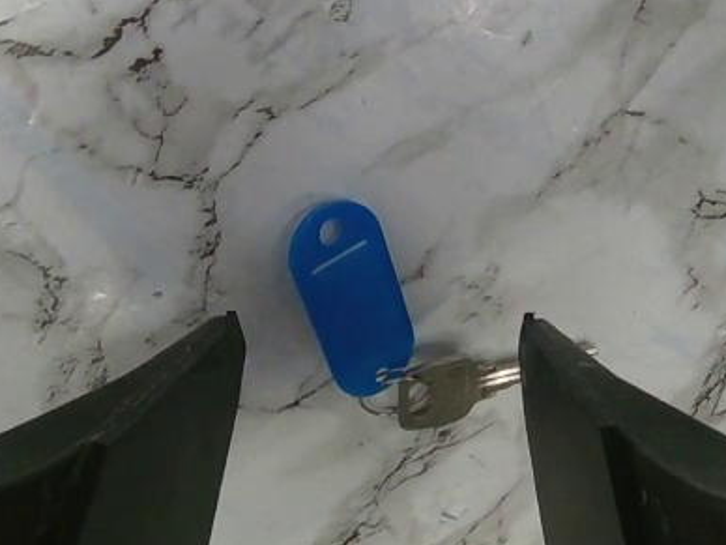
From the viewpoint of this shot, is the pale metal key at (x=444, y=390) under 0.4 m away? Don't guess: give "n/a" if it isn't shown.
Yes
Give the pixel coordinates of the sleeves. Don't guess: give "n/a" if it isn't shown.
n/a
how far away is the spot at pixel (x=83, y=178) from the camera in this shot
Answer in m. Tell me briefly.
Approximately 0.145 m.
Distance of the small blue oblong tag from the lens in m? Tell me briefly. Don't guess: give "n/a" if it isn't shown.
0.161 m or so.
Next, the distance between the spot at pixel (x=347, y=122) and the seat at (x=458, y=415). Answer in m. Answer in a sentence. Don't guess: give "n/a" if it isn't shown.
n/a
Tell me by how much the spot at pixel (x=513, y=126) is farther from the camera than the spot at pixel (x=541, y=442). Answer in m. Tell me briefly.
Around 0.028 m, I think.
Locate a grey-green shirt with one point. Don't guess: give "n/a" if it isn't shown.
n/a
